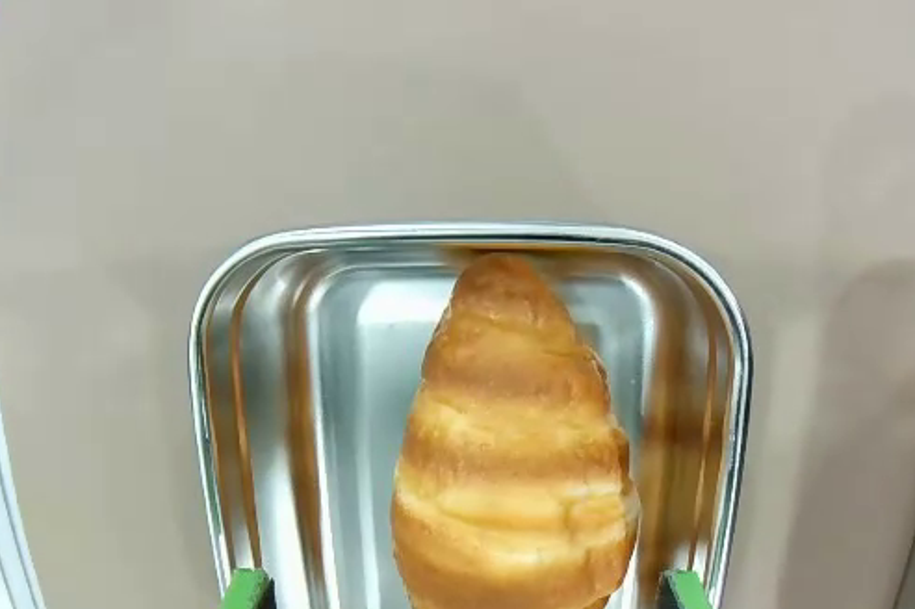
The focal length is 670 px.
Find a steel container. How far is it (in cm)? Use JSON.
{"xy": [323, 387], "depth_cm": 20.4}
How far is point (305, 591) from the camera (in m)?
0.211
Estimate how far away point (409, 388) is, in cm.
20.1
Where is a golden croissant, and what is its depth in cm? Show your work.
Position in the image: (516, 505)
Edge pixels: (394, 493), (635, 493)
Size in the image = 635 - 394 = 241 px
Actual size ≈ 6.1 cm
Depth = focal length · actual size / size in the image = 670 · 6.1 / 241 = 17.0 cm
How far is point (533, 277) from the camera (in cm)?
16.8
